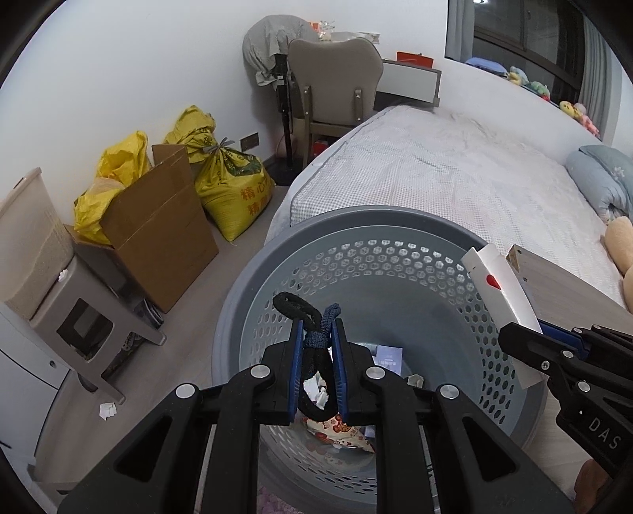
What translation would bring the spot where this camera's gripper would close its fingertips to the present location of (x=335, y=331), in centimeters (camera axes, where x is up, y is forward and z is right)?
(0.4, -2.1, 0.9)

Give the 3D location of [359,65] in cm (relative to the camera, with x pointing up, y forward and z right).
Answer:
(86.9, 77.9, 18.7)

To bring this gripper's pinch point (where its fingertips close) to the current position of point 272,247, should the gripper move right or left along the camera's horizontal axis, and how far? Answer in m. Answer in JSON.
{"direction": "left", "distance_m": 0.036}

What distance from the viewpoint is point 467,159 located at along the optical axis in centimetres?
64.2

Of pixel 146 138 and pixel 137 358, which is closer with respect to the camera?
pixel 146 138

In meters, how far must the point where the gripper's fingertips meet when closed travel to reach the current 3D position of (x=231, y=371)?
0.061

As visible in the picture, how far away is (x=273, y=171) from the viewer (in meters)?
1.522

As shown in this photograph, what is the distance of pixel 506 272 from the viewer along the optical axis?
12.2 centimetres

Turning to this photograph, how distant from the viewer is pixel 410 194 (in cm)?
47.5

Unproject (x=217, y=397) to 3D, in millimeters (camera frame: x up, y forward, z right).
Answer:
(-46, 70, -35)

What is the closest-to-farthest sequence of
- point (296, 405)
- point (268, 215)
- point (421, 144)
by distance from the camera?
point (296, 405), point (421, 144), point (268, 215)

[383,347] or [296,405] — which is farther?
[383,347]

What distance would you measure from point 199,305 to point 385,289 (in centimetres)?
85.0

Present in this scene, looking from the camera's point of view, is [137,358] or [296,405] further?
[137,358]

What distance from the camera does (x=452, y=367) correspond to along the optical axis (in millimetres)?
263

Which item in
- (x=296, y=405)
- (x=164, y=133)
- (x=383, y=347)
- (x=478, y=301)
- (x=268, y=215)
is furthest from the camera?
(x=268, y=215)

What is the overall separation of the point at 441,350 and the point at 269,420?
0.966ft

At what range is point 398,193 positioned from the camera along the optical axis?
47.5 centimetres

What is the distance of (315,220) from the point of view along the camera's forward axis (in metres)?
0.215

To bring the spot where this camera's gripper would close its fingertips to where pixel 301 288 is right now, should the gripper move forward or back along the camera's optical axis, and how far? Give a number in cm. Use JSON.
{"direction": "forward", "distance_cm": 11.7}

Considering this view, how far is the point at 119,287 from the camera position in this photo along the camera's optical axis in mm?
850

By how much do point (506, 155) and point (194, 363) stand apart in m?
1.557

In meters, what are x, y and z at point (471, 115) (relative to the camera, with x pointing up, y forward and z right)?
(1.012, 1.156, 1.042)

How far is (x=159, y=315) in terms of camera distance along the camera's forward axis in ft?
2.697

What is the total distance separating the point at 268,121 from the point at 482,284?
1656 mm

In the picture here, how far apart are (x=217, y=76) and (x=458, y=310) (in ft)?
4.534

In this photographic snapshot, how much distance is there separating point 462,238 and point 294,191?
0.379 metres
